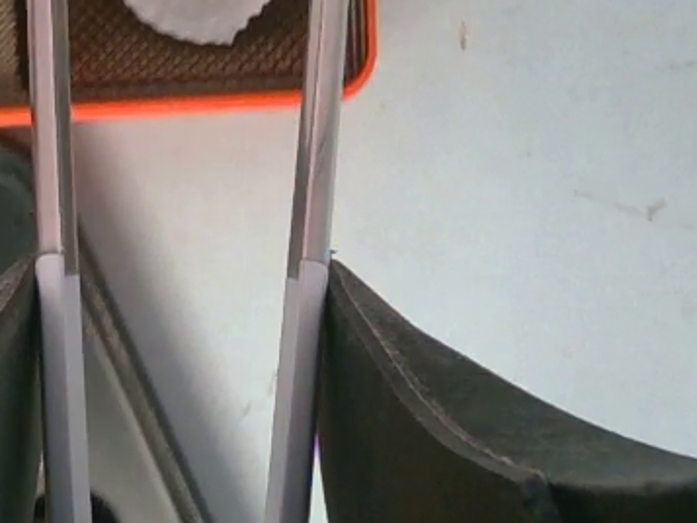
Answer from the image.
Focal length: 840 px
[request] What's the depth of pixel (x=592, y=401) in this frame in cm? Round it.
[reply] 32
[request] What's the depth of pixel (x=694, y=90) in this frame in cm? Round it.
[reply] 30
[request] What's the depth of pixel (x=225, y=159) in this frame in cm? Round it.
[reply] 29
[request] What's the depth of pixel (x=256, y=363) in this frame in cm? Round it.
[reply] 30
